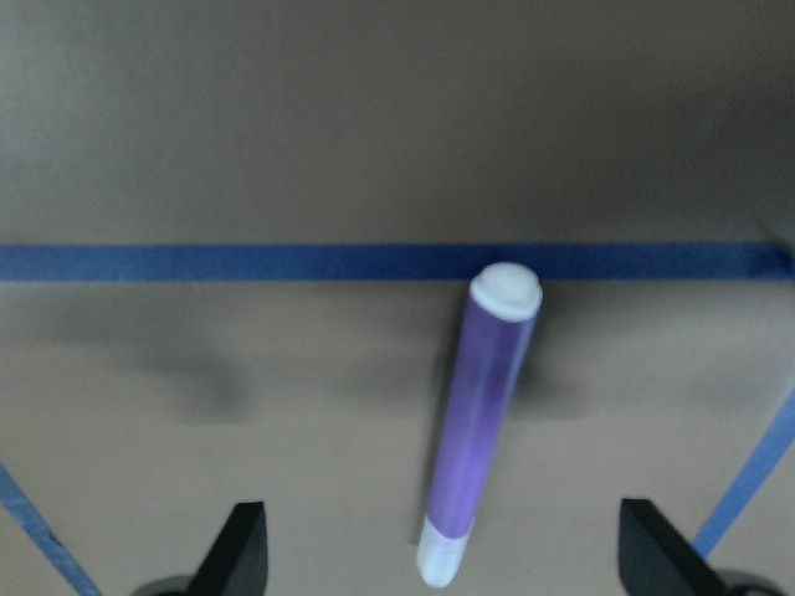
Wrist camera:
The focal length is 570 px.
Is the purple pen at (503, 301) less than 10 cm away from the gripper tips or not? Yes.
